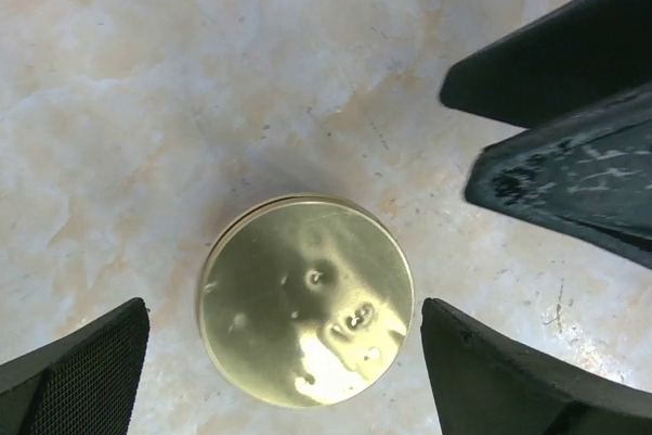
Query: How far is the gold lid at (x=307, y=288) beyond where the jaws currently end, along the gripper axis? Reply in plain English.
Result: The approach-axis offset between the TCP and the gold lid at (x=307, y=288) is 0.7in.
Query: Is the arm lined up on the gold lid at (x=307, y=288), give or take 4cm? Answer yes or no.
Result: yes
